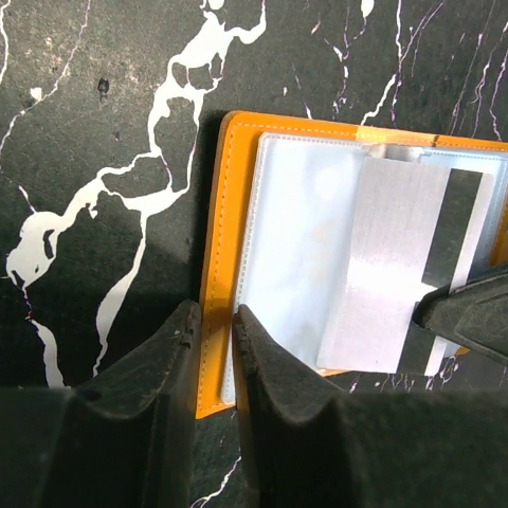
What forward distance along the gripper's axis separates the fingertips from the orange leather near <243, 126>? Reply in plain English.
The remaining forward travel before the fingers are even with the orange leather near <243, 126> is 3.4 centimeters.

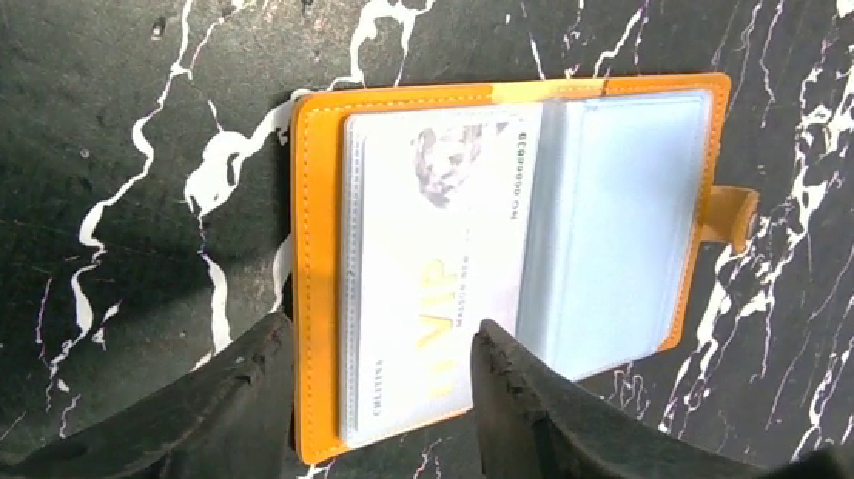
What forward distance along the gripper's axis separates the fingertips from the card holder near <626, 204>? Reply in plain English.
The remaining forward travel before the fingers are even with the card holder near <626, 204> is 6.4 centimeters.

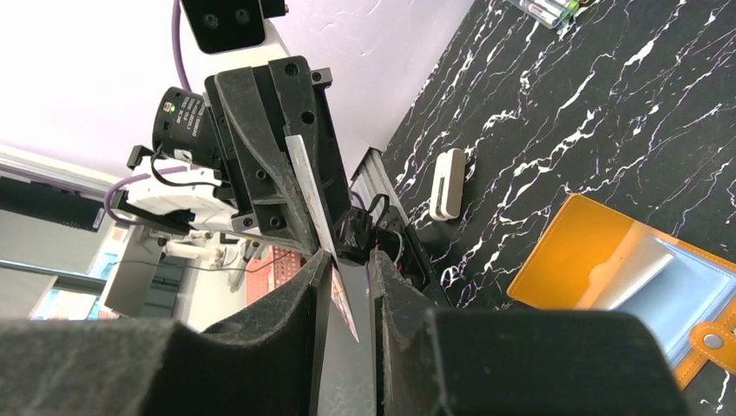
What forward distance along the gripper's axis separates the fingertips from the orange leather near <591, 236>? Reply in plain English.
The remaining forward travel before the fingers are even with the orange leather near <591, 236> is 9.6 centimeters.

